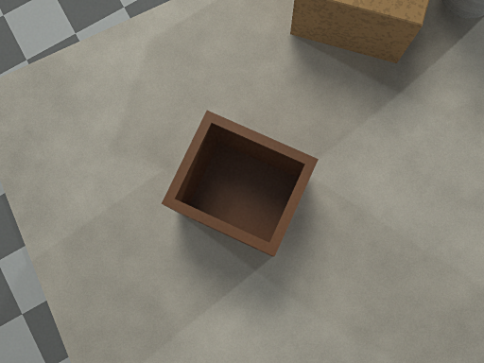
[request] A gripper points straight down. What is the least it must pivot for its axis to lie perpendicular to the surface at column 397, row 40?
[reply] 90°
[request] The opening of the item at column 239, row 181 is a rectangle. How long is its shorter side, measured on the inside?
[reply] 50mm
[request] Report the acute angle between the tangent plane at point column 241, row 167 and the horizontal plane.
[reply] 0°
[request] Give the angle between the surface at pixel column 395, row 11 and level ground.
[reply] 2°
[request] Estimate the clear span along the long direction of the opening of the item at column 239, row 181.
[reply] 60mm
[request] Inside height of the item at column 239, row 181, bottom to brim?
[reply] 52mm
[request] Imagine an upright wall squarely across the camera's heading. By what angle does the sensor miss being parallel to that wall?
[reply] 81°
